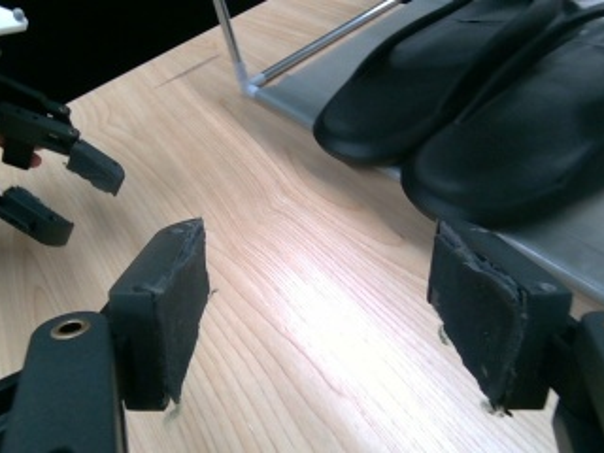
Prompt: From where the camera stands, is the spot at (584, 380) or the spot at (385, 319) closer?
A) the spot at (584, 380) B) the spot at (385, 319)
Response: A

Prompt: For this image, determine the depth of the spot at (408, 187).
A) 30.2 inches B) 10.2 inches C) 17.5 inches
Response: B

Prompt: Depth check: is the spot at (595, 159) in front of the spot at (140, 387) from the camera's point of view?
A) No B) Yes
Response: A

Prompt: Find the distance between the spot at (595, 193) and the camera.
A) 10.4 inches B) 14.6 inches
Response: A

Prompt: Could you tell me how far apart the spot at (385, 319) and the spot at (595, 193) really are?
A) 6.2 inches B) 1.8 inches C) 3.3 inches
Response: A

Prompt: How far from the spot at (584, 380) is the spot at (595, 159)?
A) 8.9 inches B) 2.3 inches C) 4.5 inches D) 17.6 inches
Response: A

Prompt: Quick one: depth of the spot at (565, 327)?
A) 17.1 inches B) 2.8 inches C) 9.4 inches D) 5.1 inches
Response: B

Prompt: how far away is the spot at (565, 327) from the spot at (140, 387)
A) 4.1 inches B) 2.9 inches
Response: B

